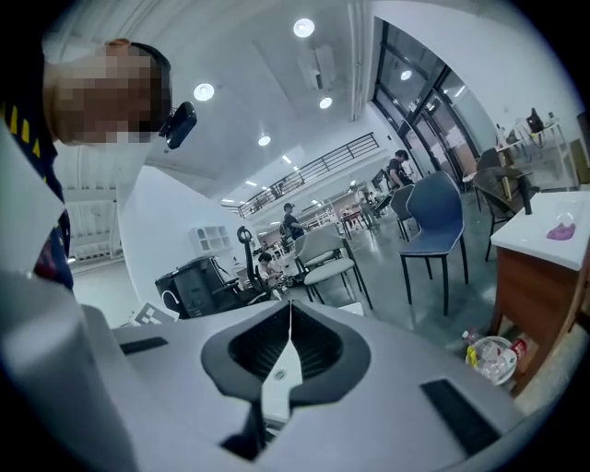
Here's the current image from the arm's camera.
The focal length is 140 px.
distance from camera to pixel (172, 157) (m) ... 4.19
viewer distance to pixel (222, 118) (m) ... 3.86
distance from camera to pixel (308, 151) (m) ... 6.06
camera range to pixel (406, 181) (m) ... 1.82
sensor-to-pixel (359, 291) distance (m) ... 1.33
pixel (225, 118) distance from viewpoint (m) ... 3.91
